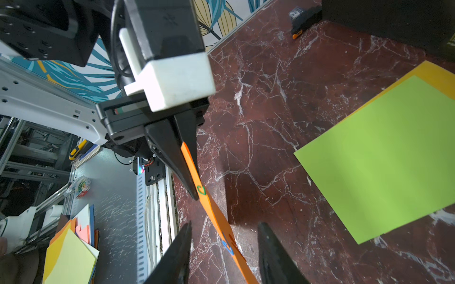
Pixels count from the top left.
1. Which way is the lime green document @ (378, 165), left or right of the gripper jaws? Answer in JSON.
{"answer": "right"}
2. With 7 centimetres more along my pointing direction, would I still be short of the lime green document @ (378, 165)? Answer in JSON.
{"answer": true}
